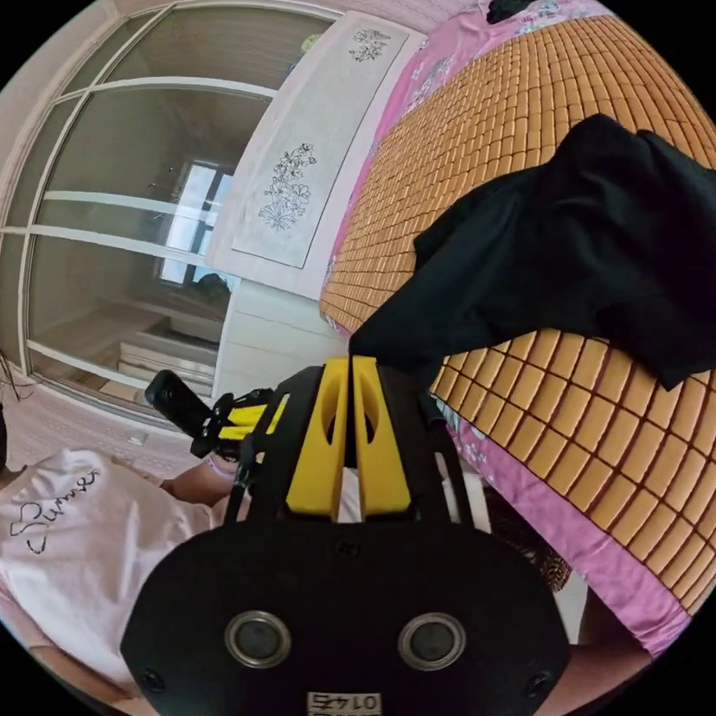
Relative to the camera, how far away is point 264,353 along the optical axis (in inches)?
53.17

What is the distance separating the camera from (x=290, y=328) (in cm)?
133.3

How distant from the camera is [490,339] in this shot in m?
0.253

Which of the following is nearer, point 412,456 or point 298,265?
point 412,456

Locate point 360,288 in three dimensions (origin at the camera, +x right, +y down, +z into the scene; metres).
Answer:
(0.006, -0.190, 0.648)

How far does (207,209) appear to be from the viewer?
0.990m

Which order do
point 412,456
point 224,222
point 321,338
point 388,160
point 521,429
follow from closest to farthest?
point 412,456 < point 521,429 < point 388,160 < point 224,222 < point 321,338

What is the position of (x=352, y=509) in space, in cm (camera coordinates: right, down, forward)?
(-0.6, 20.3, 29.0)

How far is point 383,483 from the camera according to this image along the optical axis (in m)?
0.063

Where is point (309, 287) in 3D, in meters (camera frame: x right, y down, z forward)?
(-0.238, -0.344, 1.141)

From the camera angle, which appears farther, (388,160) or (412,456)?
(388,160)

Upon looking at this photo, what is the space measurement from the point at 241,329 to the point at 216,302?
22.0 cm

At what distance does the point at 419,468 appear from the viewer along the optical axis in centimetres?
6.7

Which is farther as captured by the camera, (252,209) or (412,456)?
(252,209)

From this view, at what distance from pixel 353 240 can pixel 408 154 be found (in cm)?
35.9

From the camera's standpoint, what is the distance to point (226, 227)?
949 mm

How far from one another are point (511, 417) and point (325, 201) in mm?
1174

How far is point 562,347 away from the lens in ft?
0.570

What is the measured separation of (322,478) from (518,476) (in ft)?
0.759

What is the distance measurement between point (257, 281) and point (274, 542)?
1215mm

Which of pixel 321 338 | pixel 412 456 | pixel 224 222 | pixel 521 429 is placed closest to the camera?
pixel 412 456

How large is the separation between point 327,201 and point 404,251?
2.585 ft

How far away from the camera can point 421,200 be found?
1.468ft
